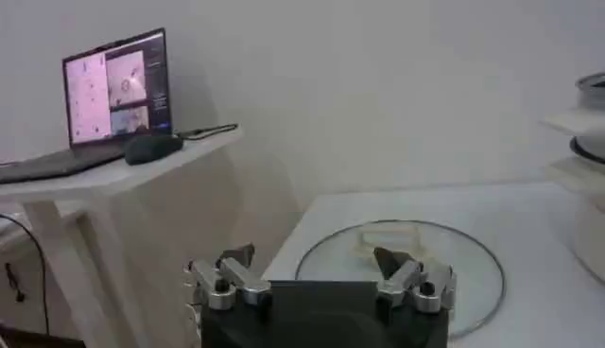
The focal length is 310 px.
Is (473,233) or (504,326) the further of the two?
(473,233)

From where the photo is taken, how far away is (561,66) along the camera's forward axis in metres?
0.570

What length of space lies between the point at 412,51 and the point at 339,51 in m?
0.154

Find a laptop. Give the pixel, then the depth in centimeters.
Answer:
[113, 95], 77.2 centimeters

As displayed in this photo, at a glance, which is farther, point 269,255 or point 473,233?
point 269,255

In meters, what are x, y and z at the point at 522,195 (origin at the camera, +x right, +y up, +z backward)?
(0.423, -0.040, -0.590)

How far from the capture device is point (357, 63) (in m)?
0.688

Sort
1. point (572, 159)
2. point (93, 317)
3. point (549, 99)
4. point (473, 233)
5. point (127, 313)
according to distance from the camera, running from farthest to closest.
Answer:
point (127, 313) → point (93, 317) → point (549, 99) → point (473, 233) → point (572, 159)

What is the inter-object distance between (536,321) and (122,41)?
0.943 metres

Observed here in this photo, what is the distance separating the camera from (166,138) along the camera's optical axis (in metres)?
0.527

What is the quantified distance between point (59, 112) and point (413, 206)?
118.0cm

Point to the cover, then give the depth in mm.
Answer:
(463, 274), 419 mm

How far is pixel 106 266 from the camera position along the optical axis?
4.207ft

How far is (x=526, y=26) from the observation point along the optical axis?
569mm

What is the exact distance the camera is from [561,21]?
551mm

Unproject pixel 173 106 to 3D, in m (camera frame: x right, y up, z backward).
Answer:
(-0.363, 0.194, -0.888)

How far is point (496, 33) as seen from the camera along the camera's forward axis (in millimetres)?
586

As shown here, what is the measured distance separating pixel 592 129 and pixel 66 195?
59.3cm

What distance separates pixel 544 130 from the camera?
0.610m
